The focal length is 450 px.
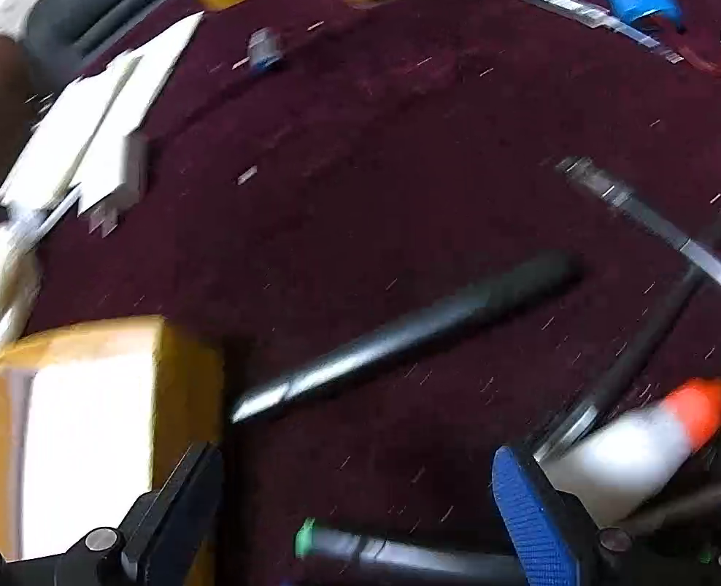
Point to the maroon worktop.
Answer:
(424,147)

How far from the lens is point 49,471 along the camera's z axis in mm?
232

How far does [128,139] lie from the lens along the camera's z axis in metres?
0.283

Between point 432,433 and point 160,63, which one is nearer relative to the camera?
point 432,433

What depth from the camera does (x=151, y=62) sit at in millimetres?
365

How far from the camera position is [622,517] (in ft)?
0.342

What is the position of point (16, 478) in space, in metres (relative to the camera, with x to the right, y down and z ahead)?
(-0.269, 0.137, 0.249)

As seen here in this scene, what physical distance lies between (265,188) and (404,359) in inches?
4.86

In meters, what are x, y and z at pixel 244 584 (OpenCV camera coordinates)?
(-0.049, 0.123, 0.157)

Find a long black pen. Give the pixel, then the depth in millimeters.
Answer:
(402, 337), 158 millimeters

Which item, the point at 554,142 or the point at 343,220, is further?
the point at 343,220

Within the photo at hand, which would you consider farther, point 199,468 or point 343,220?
point 343,220

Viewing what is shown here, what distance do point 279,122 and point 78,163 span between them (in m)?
0.249

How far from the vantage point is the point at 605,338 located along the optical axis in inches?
5.44

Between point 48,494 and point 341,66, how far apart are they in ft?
1.095

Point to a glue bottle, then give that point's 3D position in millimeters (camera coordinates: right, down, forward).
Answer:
(635,446), at (79, 42, 105)

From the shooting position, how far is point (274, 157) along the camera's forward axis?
235 millimetres

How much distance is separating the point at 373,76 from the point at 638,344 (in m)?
0.188

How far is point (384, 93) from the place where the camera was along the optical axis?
219 millimetres

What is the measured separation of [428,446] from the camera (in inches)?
5.93
